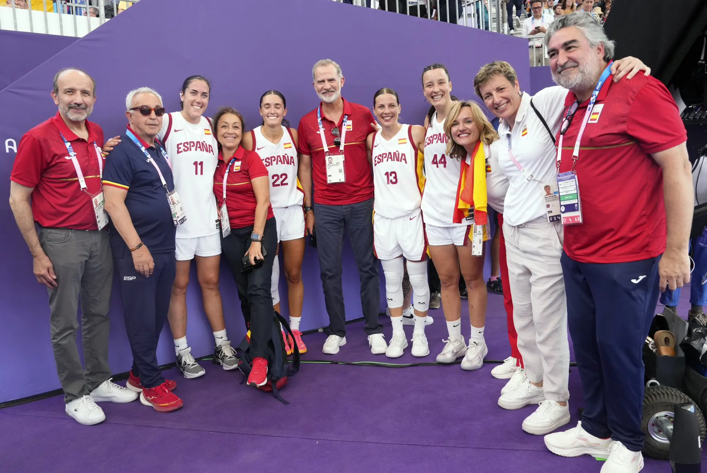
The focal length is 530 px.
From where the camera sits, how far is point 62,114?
2797 millimetres

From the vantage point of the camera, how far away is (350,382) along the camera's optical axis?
10.6ft

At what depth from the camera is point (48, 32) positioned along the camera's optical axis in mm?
3850

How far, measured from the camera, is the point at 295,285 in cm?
388

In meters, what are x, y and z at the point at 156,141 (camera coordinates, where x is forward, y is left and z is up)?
(3.10, 1.15, 0.55)

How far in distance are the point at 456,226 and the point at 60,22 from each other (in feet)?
10.5

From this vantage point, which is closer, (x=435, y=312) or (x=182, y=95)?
(x=182, y=95)

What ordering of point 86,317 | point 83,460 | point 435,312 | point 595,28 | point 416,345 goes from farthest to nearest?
point 435,312, point 416,345, point 86,317, point 83,460, point 595,28

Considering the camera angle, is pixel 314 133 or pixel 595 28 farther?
pixel 314 133

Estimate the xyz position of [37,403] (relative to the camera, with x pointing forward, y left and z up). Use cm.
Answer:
(313, 187, -99)

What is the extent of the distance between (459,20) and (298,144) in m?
3.87

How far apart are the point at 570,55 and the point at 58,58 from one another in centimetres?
279

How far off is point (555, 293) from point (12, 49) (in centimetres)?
355

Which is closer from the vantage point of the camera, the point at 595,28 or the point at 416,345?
the point at 595,28

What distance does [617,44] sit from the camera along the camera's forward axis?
310 centimetres

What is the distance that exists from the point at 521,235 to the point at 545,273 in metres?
0.20

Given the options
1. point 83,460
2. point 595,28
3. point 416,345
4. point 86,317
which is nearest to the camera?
point 595,28

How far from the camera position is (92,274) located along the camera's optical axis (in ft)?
9.62

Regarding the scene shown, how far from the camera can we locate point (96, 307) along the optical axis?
9.78 ft

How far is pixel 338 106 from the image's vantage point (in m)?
3.75

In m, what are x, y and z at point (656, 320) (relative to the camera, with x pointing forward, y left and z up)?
(2.62, -1.49, -0.41)

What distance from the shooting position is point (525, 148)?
2369 mm

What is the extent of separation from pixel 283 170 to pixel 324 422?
5.75 feet
